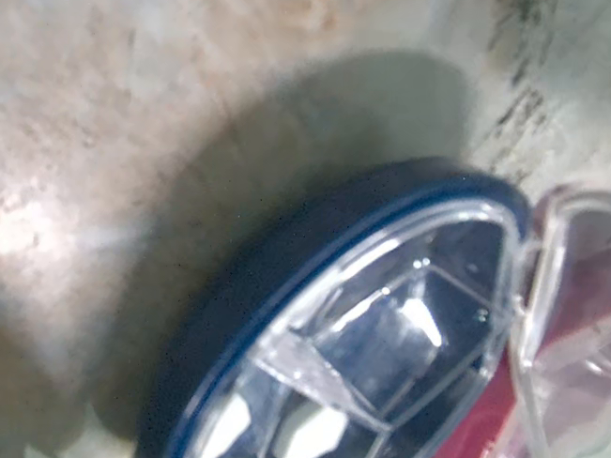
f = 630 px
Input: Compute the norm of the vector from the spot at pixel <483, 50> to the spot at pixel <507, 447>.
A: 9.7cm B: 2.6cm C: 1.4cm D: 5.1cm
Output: A
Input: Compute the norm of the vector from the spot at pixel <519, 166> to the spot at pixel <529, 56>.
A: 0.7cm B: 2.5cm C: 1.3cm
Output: B
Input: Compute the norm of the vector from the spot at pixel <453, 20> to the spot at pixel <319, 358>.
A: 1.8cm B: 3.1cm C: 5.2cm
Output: C
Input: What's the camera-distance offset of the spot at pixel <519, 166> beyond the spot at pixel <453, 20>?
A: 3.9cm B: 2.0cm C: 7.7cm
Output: A
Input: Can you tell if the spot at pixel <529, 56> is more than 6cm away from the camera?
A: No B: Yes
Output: B
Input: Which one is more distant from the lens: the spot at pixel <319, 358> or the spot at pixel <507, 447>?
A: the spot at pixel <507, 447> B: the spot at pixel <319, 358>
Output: A
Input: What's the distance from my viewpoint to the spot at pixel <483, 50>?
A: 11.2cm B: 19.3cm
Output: A
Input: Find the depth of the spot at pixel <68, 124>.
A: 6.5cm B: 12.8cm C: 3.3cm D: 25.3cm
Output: A
